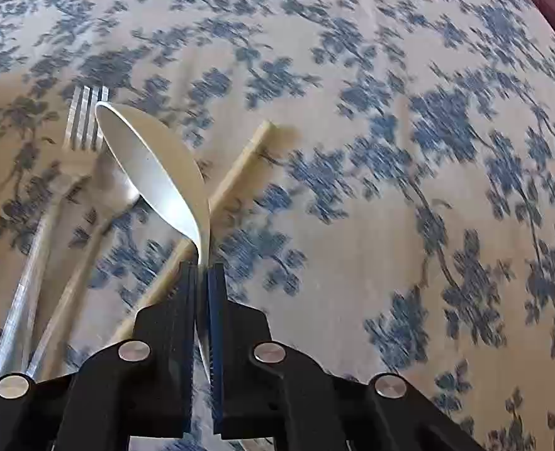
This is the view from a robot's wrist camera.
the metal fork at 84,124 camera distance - 0.21 m
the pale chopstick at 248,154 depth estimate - 0.20 m
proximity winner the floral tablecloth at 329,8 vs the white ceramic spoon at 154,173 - the white ceramic spoon
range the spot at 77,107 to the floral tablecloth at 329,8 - 0.22 m
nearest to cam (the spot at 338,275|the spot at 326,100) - the spot at 338,275
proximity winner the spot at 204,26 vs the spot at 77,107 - the spot at 77,107
